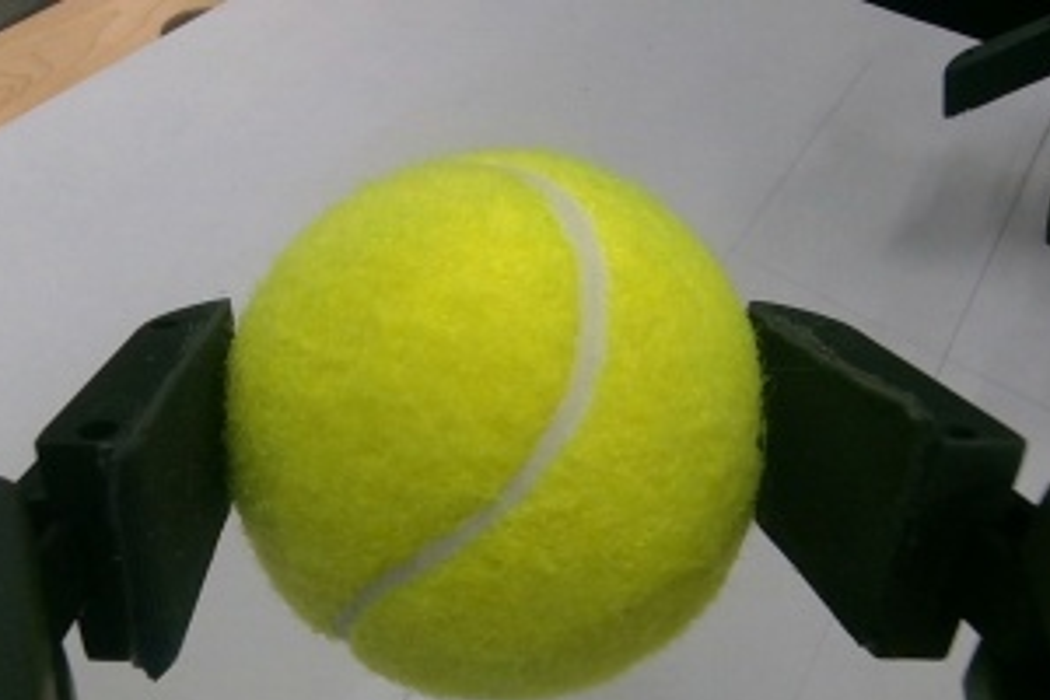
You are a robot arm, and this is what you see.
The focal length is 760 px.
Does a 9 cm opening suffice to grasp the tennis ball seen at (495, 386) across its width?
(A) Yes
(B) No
(A)
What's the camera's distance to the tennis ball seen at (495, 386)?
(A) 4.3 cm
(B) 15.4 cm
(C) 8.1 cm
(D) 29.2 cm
(C)
